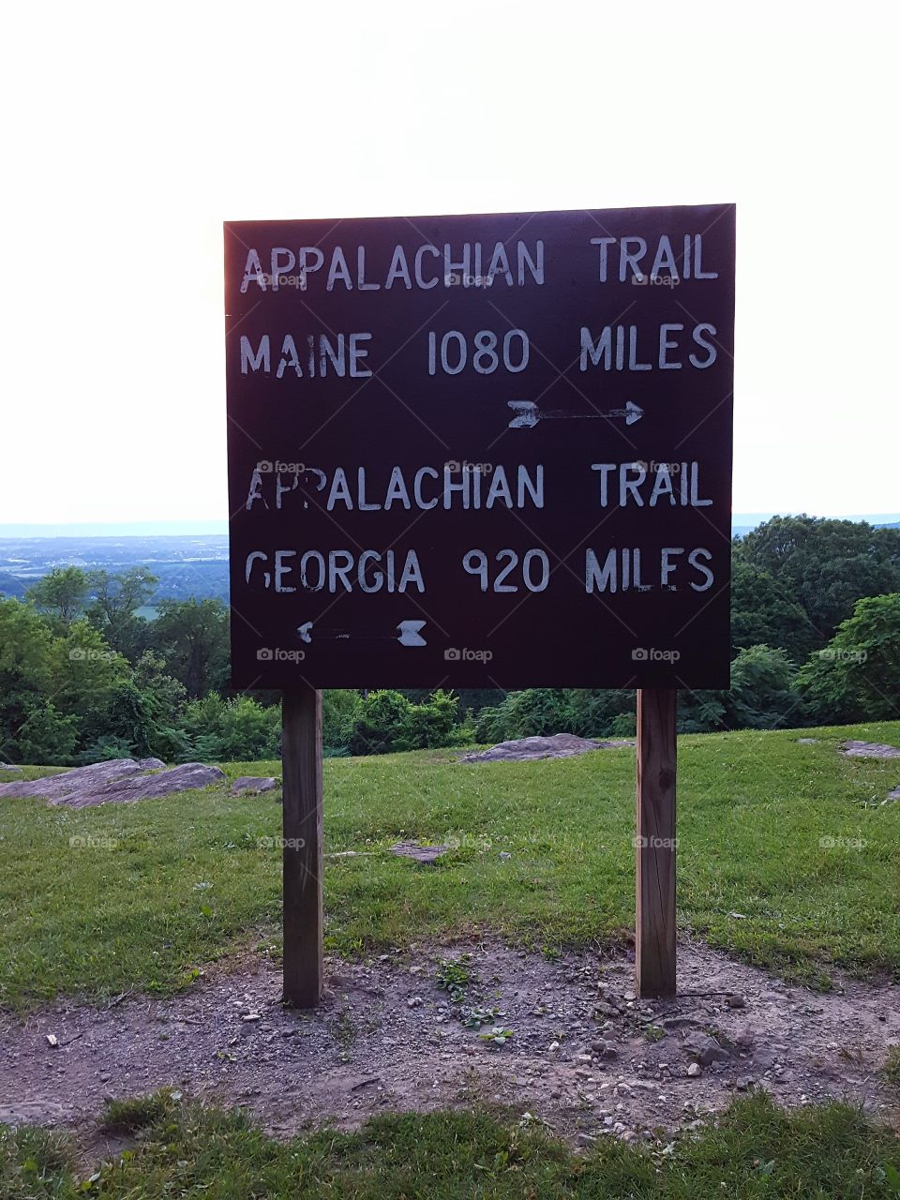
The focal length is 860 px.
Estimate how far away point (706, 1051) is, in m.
4.29
